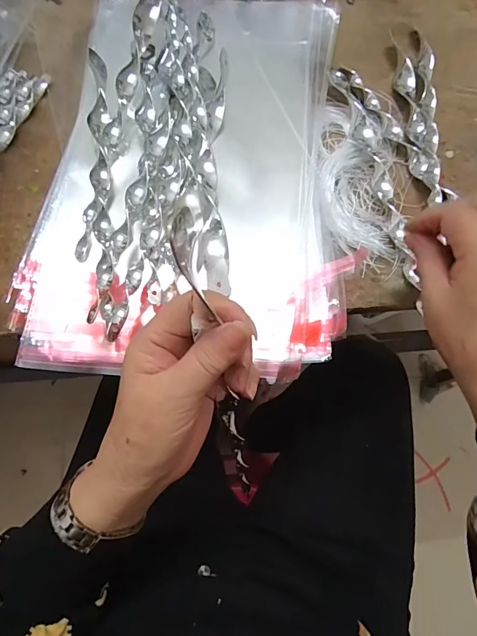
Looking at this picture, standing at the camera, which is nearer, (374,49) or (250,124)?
(250,124)

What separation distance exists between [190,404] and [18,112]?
0.360 m

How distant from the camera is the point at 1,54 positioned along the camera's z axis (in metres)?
0.379

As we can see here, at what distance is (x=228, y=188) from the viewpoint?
34.6 cm

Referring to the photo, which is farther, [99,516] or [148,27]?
[148,27]

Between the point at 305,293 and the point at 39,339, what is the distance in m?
0.215

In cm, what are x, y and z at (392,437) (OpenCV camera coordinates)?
(18.5, 14.3, 46.0)

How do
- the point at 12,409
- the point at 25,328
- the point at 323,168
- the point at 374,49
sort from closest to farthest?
the point at 25,328, the point at 323,168, the point at 374,49, the point at 12,409

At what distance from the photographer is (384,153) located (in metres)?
0.386

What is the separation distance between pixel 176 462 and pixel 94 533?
0.061 m

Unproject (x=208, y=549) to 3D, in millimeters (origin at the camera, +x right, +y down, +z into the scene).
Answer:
(-26, 197, 326)

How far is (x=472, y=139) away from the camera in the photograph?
0.404 metres

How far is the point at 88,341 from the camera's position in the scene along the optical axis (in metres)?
0.316

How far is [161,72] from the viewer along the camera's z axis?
0.381m

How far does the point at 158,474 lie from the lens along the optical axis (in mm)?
213

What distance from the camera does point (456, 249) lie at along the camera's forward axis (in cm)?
24.1

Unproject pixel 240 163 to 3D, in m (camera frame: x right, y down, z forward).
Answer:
(0.002, -0.144, 0.359)

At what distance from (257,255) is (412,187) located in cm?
18.0

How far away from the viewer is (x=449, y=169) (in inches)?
15.28

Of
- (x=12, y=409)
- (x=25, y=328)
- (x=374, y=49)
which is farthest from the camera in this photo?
(x=12, y=409)

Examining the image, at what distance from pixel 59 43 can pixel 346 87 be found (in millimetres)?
313

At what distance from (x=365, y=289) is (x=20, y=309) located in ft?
0.942
